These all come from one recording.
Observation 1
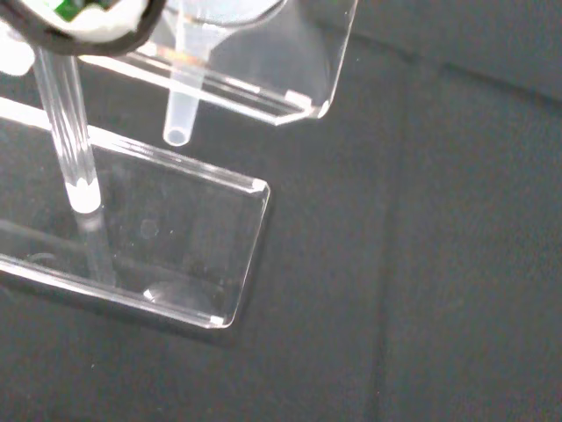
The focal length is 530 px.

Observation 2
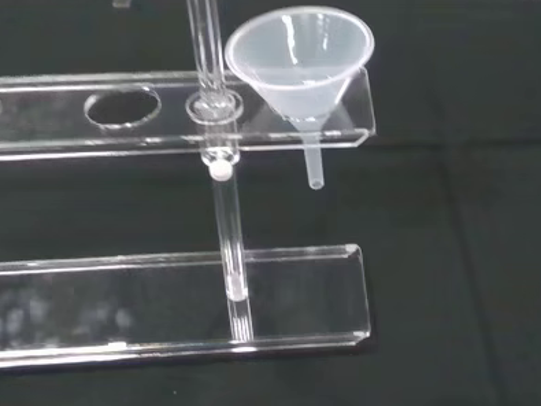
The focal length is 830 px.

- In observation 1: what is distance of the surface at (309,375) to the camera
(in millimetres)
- It's 295 millimeters away.
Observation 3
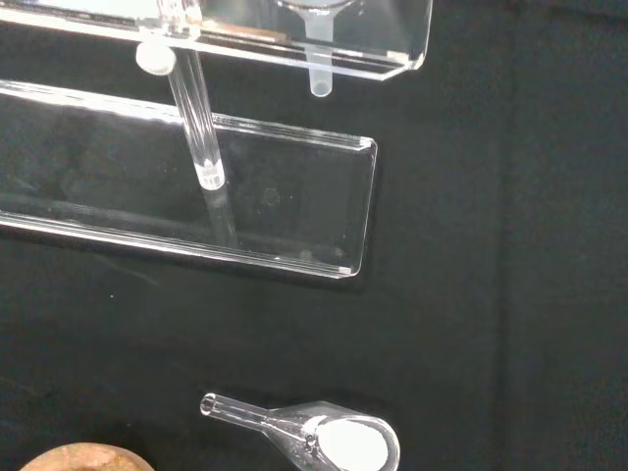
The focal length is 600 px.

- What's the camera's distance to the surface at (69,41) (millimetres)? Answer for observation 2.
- I'd say 943 millimeters.
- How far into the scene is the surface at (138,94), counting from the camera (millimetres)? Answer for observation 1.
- Estimated at 354 millimeters.
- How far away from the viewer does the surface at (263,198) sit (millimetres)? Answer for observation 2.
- Roughly 732 millimeters.
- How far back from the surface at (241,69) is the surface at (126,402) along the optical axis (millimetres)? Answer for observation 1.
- That's about 123 millimeters.
